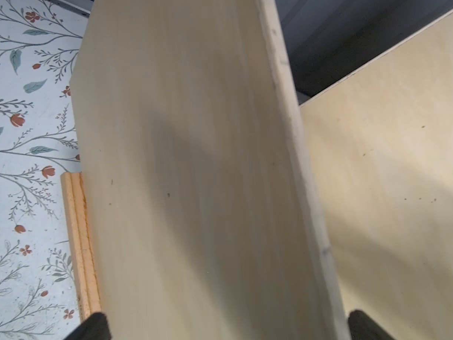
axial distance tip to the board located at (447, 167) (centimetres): 19.5
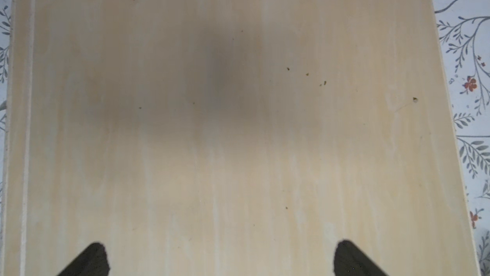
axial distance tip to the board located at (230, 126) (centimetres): 8.4
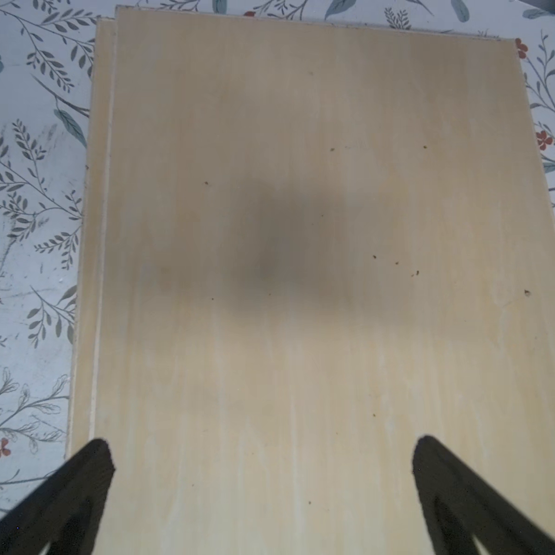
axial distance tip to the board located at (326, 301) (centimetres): 9.6
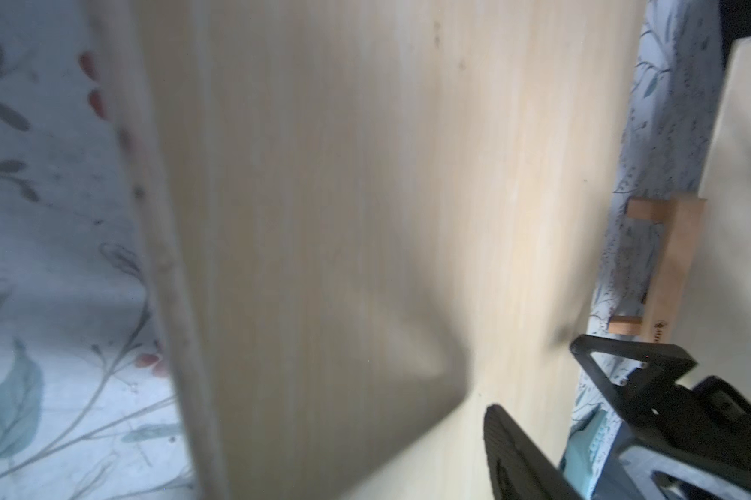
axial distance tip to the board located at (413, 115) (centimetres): 0.7
